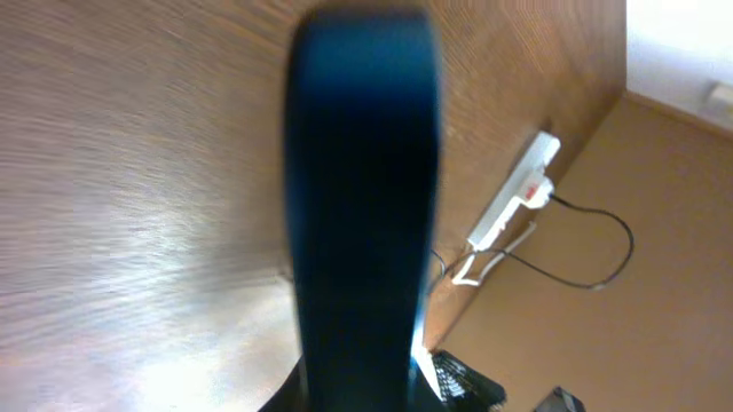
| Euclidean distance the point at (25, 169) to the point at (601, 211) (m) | 0.958 |
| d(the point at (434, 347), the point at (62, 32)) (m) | 1.042 |
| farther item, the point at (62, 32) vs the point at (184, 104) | point at (184, 104) |
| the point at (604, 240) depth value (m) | 0.826 |
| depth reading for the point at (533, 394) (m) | 0.888 |
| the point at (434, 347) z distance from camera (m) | 1.021 |
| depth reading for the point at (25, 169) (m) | 0.139 |
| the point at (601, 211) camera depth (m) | 0.833 |
